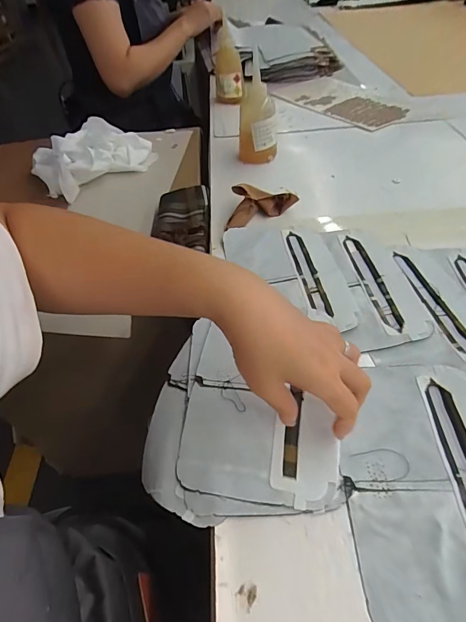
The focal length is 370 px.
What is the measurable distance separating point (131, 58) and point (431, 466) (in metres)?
0.99

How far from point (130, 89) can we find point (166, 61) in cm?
12.8

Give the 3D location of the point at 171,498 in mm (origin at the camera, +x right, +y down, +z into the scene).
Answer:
(-49, 149, 296)

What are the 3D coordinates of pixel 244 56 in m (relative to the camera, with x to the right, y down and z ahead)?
(0.027, -0.610, 0.893)

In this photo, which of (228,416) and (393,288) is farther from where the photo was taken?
(393,288)

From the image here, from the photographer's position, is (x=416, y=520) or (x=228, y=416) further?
(x=228, y=416)

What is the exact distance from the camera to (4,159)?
0.79m

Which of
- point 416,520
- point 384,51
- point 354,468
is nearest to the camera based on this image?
point 416,520

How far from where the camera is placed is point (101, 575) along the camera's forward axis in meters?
0.31

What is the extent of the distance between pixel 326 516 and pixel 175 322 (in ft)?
1.17

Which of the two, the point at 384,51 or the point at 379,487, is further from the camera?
the point at 384,51

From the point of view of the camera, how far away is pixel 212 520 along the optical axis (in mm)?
272

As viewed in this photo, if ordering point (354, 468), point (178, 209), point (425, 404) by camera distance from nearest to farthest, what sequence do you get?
point (354, 468)
point (425, 404)
point (178, 209)

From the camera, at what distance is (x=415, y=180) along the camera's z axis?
573 mm

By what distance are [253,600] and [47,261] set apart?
0.875 feet

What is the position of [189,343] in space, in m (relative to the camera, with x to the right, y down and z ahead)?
(-0.046, 0.035, 0.392)

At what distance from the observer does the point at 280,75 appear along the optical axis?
873 mm

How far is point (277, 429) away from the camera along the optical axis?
0.31 m

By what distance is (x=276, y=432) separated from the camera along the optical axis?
0.31 m

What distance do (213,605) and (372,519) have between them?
0.409ft

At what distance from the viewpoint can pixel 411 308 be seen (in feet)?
1.30

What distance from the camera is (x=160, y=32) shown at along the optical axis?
886mm

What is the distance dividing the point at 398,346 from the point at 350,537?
18.1 cm
